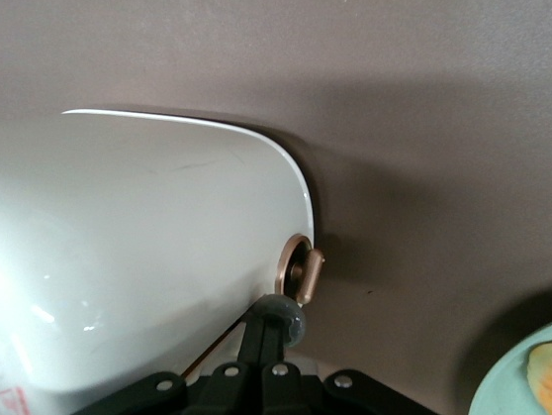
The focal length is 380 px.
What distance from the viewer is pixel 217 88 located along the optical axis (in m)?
0.24

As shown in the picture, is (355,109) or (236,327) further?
(355,109)

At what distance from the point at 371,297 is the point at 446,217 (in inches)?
2.72

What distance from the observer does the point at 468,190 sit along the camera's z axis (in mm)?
188

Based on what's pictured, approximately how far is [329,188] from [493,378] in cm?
13.2

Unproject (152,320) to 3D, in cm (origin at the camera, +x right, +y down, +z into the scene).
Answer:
(-3.8, 3.5, 11.9)

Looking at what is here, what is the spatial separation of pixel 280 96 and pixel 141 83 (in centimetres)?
10.8

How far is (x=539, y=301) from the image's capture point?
0.19m

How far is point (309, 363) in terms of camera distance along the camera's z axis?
0.869 ft

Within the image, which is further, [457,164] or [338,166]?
[338,166]

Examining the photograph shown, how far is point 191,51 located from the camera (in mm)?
238

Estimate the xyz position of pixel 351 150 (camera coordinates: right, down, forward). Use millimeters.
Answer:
(42, -32, 210)

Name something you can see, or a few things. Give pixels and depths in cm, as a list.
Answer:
- pale grey button [287, 320]: 16.1 cm

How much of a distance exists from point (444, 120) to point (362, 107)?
4.2cm

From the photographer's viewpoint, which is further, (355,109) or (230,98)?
(230,98)

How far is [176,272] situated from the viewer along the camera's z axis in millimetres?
130

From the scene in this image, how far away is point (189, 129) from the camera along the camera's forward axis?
0.712ft

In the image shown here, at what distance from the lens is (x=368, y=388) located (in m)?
0.10
